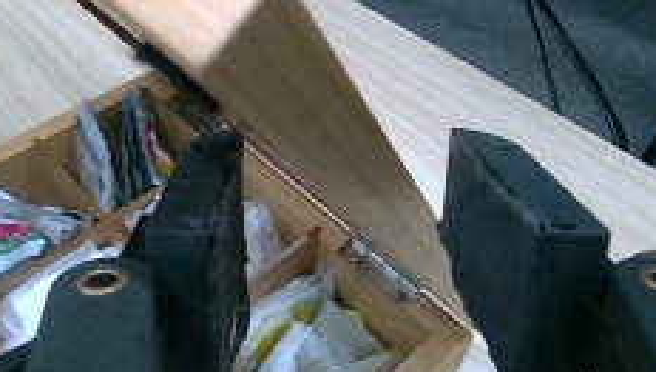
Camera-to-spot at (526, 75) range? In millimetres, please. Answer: about 1500mm
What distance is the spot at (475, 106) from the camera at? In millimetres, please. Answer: about 466mm
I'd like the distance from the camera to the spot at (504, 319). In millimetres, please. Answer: about 81mm
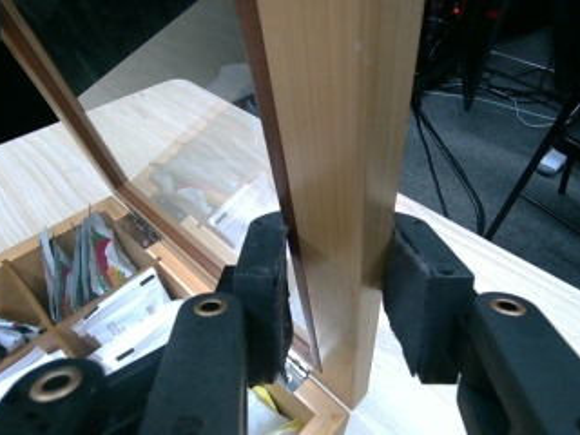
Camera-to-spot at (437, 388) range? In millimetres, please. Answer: about 272mm
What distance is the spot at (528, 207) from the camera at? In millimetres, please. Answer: about 1304mm
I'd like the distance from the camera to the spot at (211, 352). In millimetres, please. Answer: about 60mm
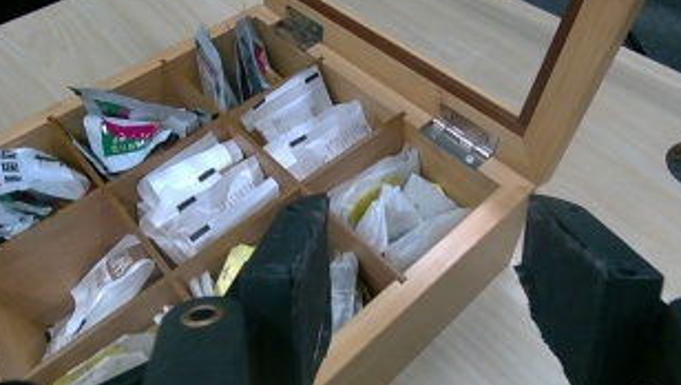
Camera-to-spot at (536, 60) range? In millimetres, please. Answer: about 210mm
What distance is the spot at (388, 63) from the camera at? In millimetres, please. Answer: about 269mm
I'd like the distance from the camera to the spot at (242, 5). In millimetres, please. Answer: about 478mm
